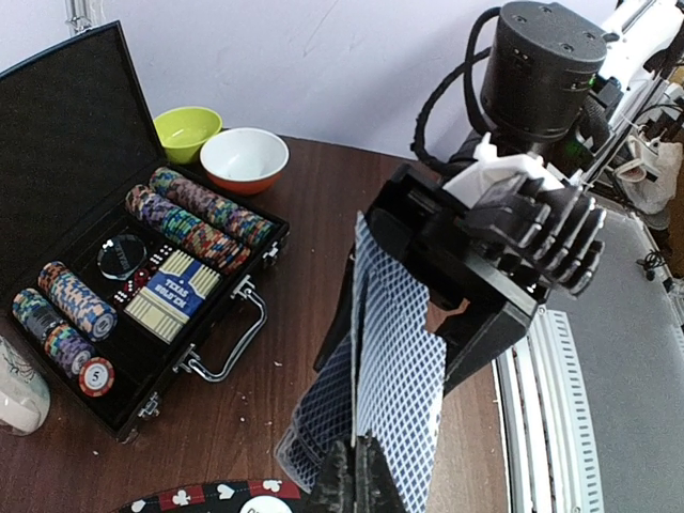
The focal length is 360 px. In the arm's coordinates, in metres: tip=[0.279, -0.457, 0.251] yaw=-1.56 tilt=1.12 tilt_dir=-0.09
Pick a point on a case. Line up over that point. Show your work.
Case: at (79, 141)
Going straight down, the gripper lands at: (306, 490)
Gap right in the picture ~ -0.304 m
Gap up in the picture ~ 0.291 m
Picture right, in the arm's axes = (cos(yaw), sin(yaw)) = (cos(-1.56), sin(-1.56)) = (0.011, -1.000)
Picture up, in the arm's axes = (-sin(yaw), cos(yaw)) = (1.000, 0.011)
Move = gap right * picture right + gap up * picture up = -0.304 * (0.011, -1.000) + 0.291 * (1.000, 0.011) = (0.288, 0.307) m
New position = tip + move = (0.279, -0.457) + (0.288, 0.307) = (0.567, -0.150) m
Length of the move = sqrt(0.288**2 + 0.307**2) = 0.421 m
Lined up before the move (within 0.02 m)? 0.421 >= 0.02, so no
